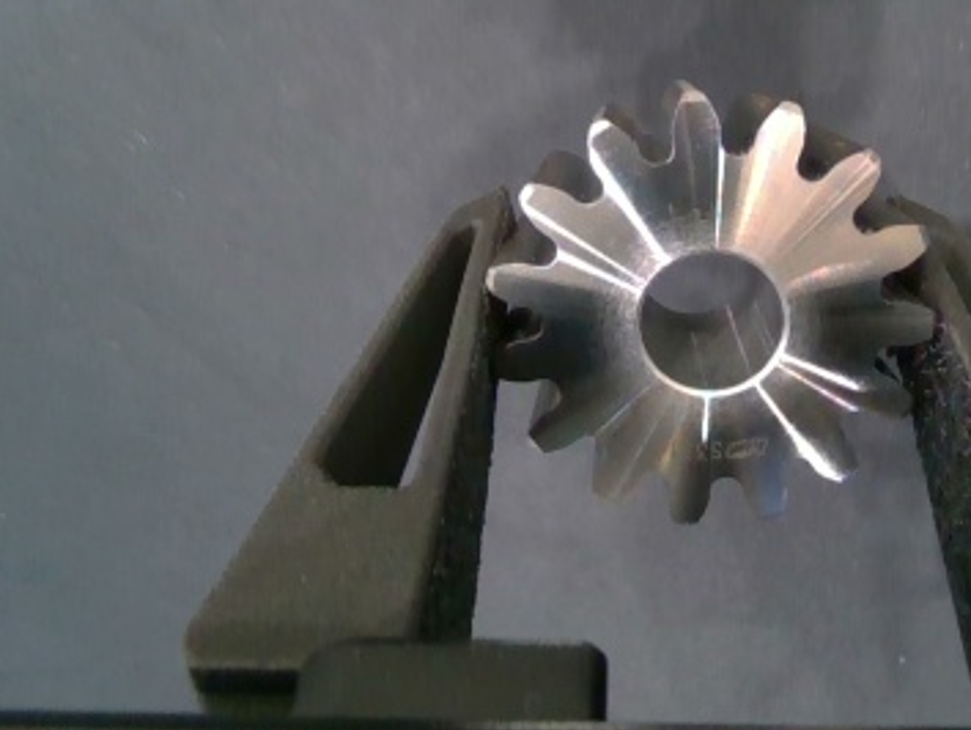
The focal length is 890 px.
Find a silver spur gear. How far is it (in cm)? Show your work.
Location: (720, 319)
Opposite edges: (657, 469), (770, 114)
Size in pixels = sqrt((770 - 657)^2 + (469 - 114)^2) = 373 px
Real size: about 4.2 cm
Depth = focal length * real size / size in pixels = 890 * 4.2 / 373 = 10.0 cm
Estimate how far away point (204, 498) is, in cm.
20.0
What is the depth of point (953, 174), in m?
0.170
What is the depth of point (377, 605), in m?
0.067
